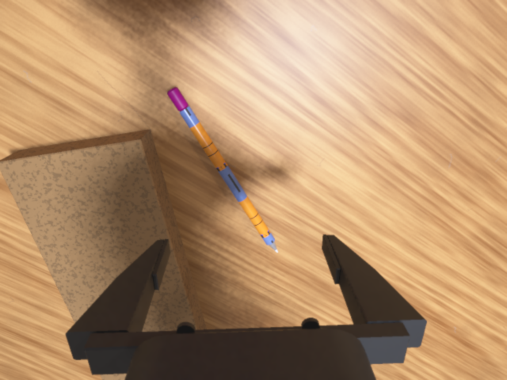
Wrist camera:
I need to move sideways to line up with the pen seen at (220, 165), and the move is 1.5 centimeters left.
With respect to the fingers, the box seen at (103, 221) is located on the left.
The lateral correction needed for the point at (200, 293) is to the left.
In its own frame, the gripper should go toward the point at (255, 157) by 0.8 centimeters right and 0.6 centimeters up.
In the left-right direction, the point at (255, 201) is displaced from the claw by 0.8 centimeters right.
